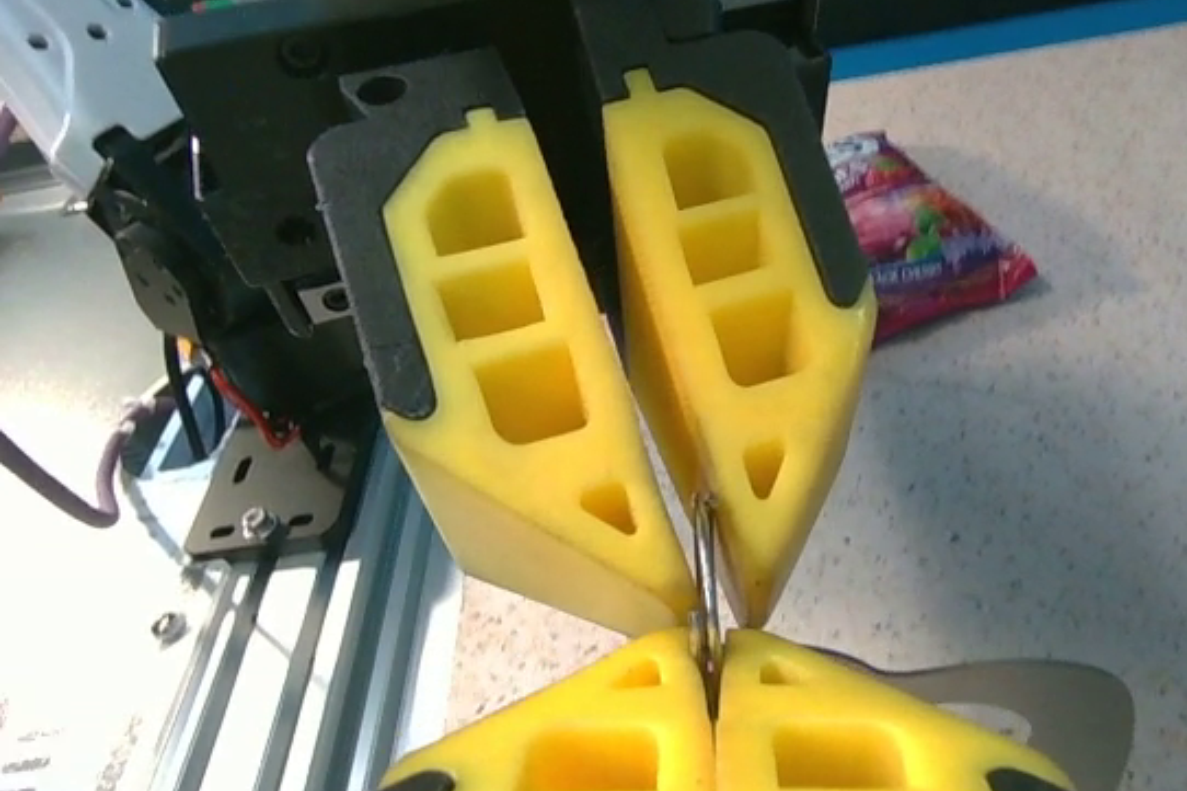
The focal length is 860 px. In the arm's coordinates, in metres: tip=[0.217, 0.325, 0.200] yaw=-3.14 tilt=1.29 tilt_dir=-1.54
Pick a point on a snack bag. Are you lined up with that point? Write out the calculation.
Snack bag: pixel (942, 264)
Spot straight below the gripper: (716, 677)
Error right in the picture ~ 0.090 m
Error up in the picture ~ 0.280 m
Picture right, in the arm's axes = (cos(yaw), sin(yaw)) = (cos(-3.14), sin(-3.14)) = (-1.000, -0.002)
Picture up, in the arm's axes = (-sin(yaw), cos(yaw)) = (0.002, -1.000)
Move = error right * picture right + error up * picture up = 0.090 * (-1.000, -0.002) + 0.280 * (0.002, -1.000) = (-0.089, -0.280) m
Goal = tip + move = (0.217, 0.325) + (-0.089, -0.280) = (0.128, 0.045) m
Length of the move = sqrt((-0.089)**2 + (-0.280)**2) = 0.294 m
Lined up (within 0.02 m)? 0.294 >= 0.02, so no
